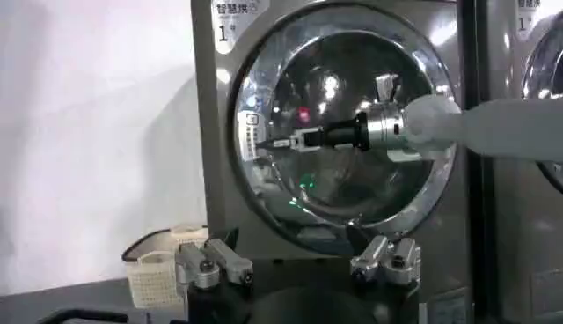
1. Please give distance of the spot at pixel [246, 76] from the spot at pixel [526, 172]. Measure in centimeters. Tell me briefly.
Just about 71.6 cm.
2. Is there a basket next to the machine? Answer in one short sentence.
Yes, there is a basket next to the machine.
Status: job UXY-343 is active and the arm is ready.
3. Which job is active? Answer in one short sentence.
The active job is UXY-343.
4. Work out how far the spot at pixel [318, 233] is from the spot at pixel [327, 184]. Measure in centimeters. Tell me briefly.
I get 11.7 cm.
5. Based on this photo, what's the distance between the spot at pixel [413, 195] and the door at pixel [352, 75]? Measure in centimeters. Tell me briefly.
~31.1 cm
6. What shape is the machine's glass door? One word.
Round
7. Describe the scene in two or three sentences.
A robot arm reaches in from the right toward the round glass door of a grey laundry machine. A cream basket sits beside the machine against a white wall, and part of another machine is visible on the right. Metal gripper jaws show at the bottom of the view.
